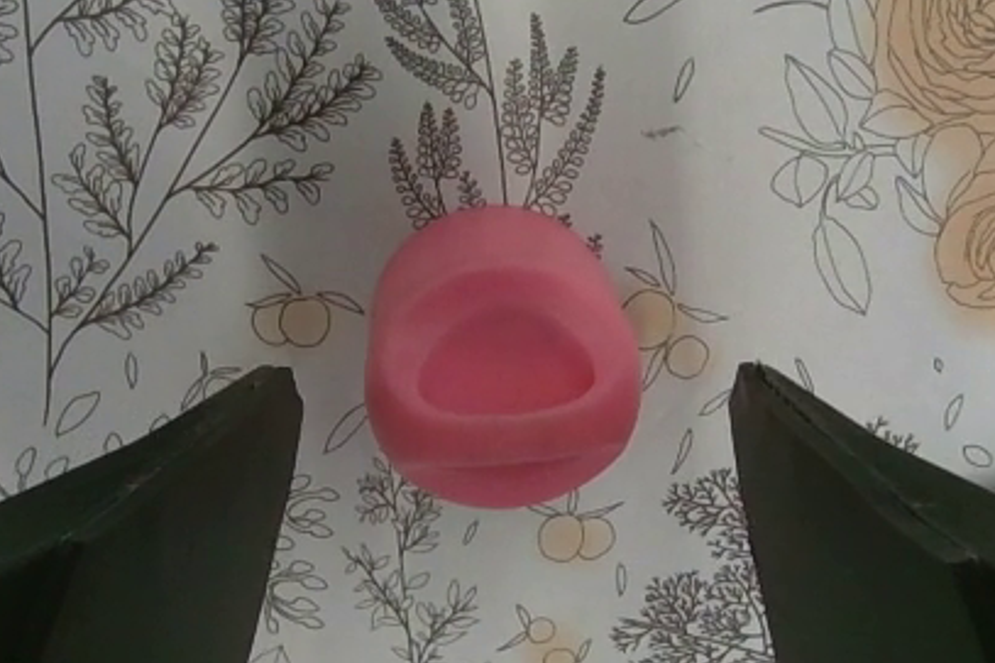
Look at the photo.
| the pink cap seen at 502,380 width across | 39 mm. |
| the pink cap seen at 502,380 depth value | 137 mm. |
